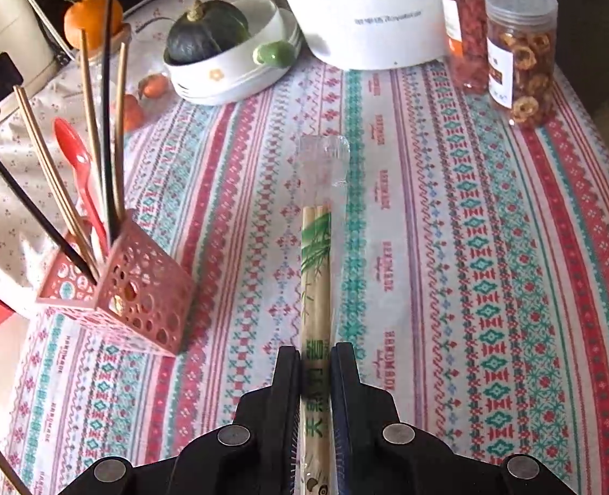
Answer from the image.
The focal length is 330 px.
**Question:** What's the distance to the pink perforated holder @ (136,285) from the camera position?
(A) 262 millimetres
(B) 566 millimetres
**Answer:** (A) 262 millimetres

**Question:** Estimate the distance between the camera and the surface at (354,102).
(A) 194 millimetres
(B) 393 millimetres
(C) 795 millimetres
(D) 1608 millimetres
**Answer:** (B) 393 millimetres

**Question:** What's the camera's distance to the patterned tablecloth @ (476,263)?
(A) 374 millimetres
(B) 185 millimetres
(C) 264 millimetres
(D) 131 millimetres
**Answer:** (C) 264 millimetres

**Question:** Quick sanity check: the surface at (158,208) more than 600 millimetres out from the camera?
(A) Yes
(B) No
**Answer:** (B) No

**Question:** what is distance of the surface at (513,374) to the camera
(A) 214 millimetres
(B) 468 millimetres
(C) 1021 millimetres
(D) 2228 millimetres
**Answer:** (A) 214 millimetres

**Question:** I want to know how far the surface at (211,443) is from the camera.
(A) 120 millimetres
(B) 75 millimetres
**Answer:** (B) 75 millimetres

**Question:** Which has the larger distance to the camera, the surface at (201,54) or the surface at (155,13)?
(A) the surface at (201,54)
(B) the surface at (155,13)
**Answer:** (B) the surface at (155,13)

